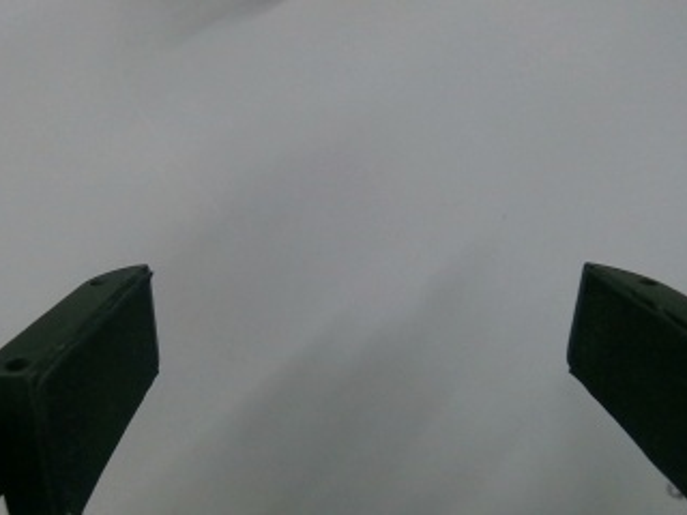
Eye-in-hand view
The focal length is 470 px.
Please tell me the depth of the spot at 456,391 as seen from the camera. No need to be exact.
It's about 13 cm away.
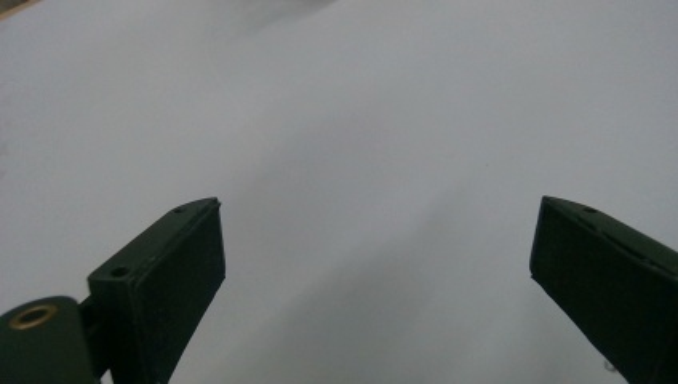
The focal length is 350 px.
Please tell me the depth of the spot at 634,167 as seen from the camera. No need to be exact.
It's about 15 cm away.
